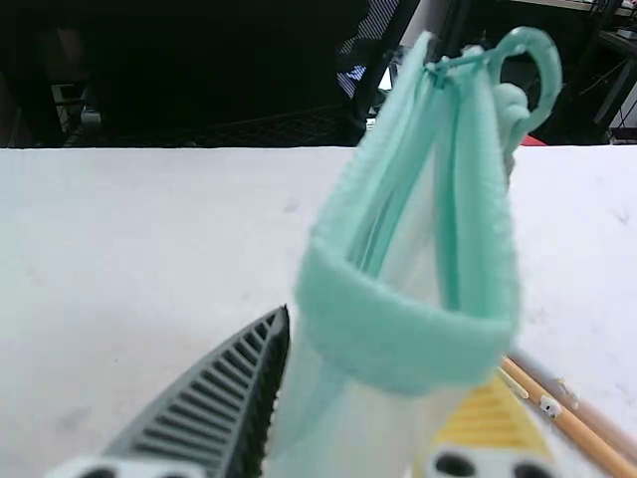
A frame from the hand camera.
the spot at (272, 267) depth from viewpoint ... 32.6 centimeters
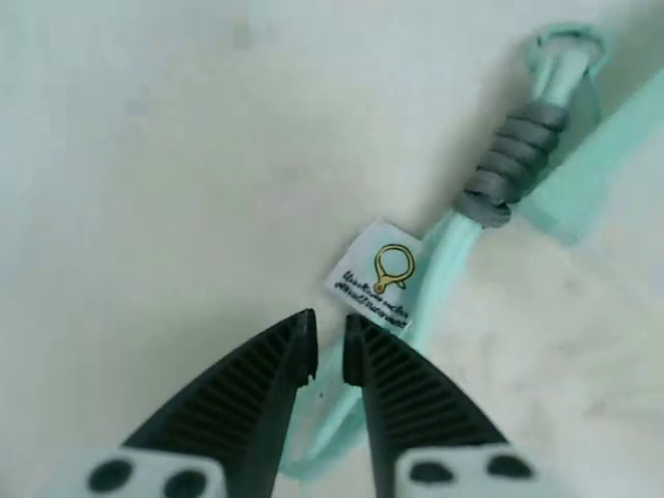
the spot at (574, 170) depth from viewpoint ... 15.2 centimeters
